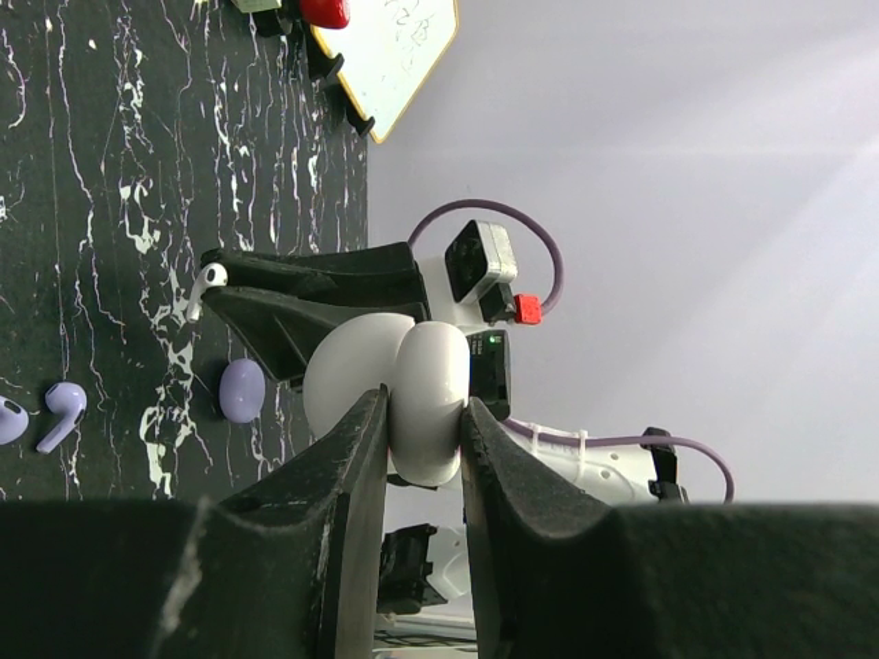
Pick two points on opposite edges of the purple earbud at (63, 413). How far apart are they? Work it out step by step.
Actual size ≈ 2.8 cm
Endpoints: (59, 442), (69, 382)
Size in pixels = sqrt((69 - 59)^2 + (442 - 382)^2) = 61 px
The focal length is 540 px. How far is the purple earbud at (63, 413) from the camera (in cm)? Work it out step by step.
Distance = focal length * actual size / size in pixels = 540 * 2.8 / 61 = 24.8 cm
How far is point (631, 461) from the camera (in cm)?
46.1
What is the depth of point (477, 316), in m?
0.345
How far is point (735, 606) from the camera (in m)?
0.035
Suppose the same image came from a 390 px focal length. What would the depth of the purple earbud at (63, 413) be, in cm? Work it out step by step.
Distance = focal length * actual size / size in pixels = 390 * 2.8 / 61 = 17.9 cm
